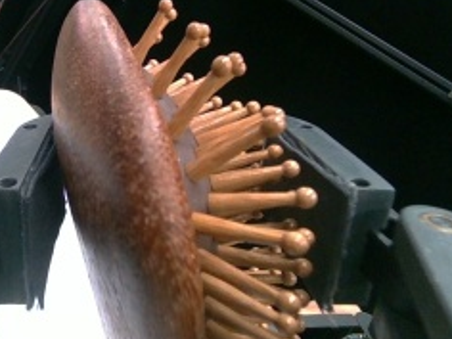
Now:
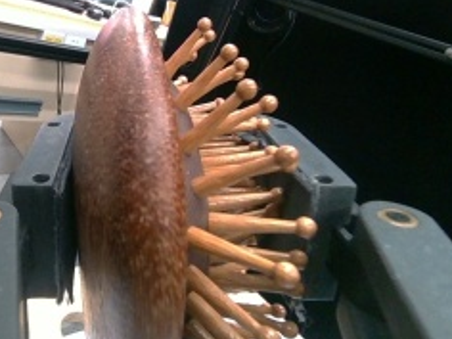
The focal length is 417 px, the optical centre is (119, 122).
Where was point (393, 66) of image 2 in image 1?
out of view
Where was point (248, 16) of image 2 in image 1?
out of view
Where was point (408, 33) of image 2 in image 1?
out of view
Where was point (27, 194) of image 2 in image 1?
on the gripper
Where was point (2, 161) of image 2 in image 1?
out of view
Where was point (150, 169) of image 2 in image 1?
moved
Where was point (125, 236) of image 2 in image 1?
on the gripper
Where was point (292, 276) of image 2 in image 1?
on the gripper
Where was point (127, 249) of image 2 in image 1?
on the gripper
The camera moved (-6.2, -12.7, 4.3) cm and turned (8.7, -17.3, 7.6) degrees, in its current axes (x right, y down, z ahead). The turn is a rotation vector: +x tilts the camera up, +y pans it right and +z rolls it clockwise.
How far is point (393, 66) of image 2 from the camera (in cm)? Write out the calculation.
Same point in image 1: out of view, so can't triangulate
Depth ≈ 108.3 cm
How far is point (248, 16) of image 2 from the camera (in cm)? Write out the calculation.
Same point in image 1: out of view, so can't triangulate
Depth ≈ 137.4 cm
